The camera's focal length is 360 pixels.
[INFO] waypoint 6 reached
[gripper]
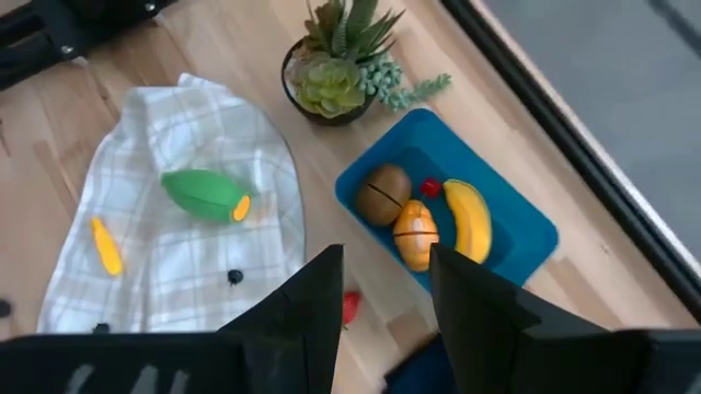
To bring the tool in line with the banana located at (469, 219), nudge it right.
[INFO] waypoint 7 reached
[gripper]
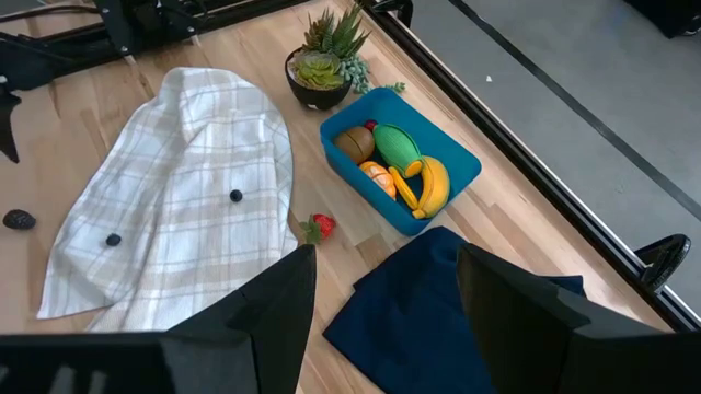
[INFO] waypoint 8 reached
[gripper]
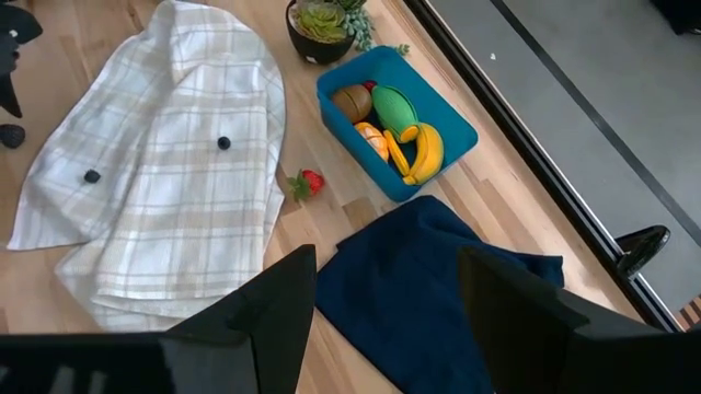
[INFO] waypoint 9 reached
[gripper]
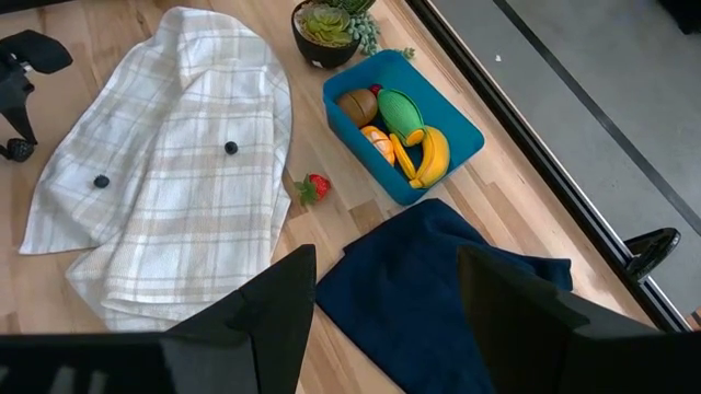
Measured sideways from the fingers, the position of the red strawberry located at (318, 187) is 2.3in to the left.
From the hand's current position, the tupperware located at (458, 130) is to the right.
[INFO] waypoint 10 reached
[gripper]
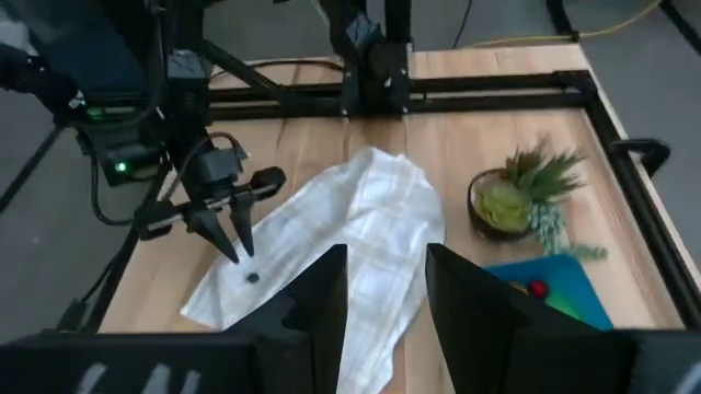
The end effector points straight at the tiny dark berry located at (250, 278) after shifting 6.2in to the left and 8.5in down.
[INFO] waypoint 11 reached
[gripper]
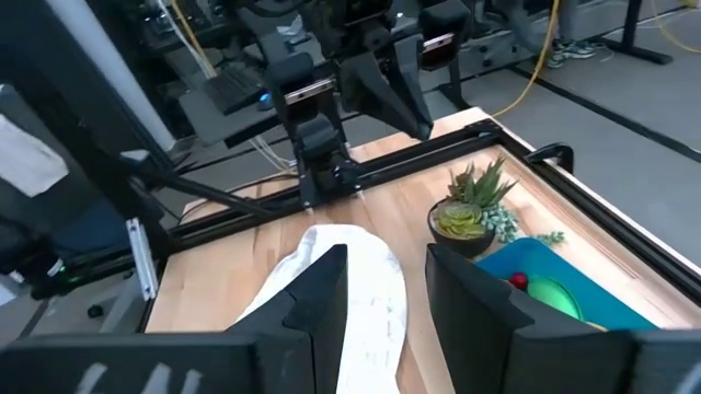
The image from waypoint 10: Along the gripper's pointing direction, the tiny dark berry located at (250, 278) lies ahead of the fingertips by 12.5in.
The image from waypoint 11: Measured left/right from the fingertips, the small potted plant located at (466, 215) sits 5.5in to the right.
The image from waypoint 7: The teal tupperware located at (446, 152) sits 19.0in from the camera.
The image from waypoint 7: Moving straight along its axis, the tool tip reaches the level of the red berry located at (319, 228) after 11.5in.
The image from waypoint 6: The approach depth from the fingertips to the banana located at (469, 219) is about 9.1in.
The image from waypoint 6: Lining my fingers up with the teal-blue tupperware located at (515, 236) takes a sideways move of 6.3in to the right.
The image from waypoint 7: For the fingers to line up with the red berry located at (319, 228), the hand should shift 2.3in to the left.
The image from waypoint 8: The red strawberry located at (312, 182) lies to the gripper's left.
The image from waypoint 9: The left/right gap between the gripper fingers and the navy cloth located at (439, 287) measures 3.3in to the right.
